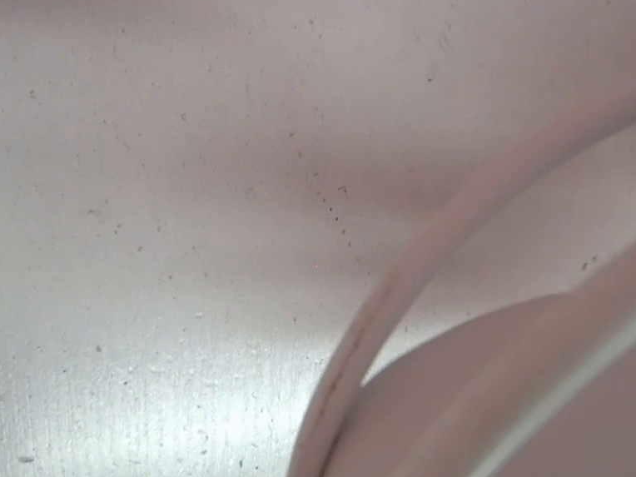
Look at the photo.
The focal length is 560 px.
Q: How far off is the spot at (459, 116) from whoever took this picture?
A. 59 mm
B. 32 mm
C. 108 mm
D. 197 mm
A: D
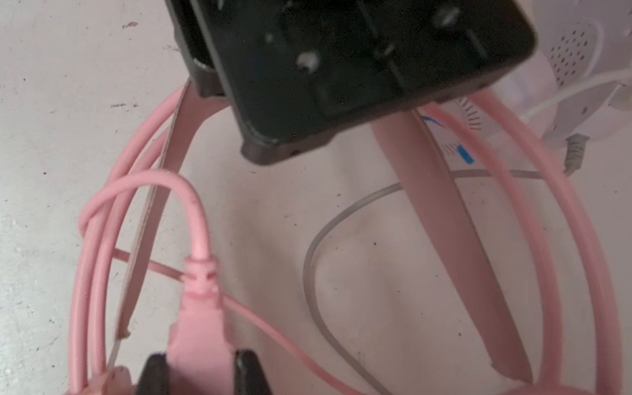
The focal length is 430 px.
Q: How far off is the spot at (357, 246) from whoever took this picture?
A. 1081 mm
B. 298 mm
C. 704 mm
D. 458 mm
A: B
